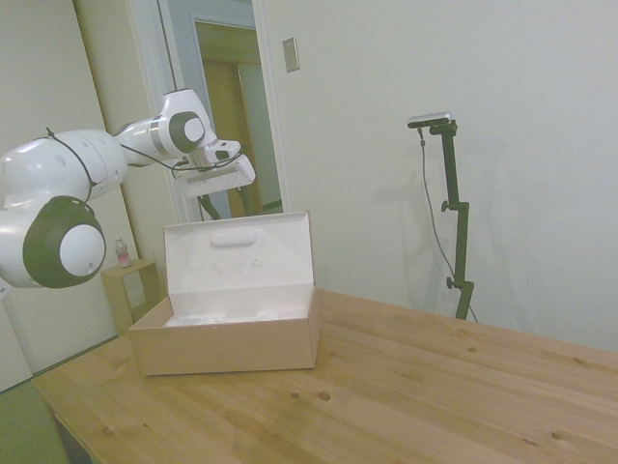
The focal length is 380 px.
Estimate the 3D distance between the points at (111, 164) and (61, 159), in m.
0.077
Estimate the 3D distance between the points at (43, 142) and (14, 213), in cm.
11.0
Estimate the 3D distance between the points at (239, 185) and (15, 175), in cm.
50.1
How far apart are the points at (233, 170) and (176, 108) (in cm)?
19.3
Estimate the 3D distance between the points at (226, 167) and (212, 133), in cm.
8.5
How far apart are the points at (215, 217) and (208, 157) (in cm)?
18.6
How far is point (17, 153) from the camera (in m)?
0.509
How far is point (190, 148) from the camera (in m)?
0.814
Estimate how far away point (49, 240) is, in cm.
46.2
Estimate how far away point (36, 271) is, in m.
0.463
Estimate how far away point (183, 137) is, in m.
0.792
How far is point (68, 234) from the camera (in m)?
0.478
